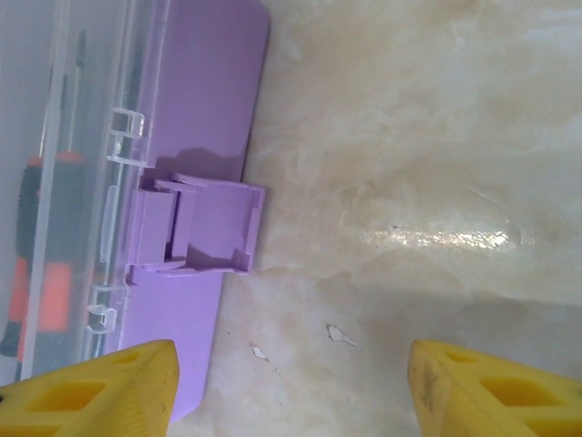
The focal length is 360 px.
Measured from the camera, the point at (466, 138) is 0.141 meters away.
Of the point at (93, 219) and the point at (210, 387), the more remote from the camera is the point at (210, 387).
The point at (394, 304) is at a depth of 0.157 meters.
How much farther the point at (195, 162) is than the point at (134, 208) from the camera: 0.025 meters.
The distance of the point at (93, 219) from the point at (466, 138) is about 0.153 meters.
